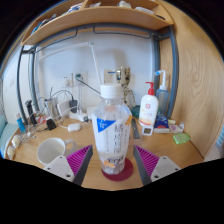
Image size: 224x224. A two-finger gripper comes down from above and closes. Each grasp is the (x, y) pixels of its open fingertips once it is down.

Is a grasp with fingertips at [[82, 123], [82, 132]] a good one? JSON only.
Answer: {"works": false, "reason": "slips"}

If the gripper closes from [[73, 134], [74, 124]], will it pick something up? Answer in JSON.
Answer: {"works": true}

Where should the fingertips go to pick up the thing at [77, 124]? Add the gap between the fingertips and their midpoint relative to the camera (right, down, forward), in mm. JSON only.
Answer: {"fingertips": [[66, 130], [83, 126]], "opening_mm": 81, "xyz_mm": [-164, 76, 351]}

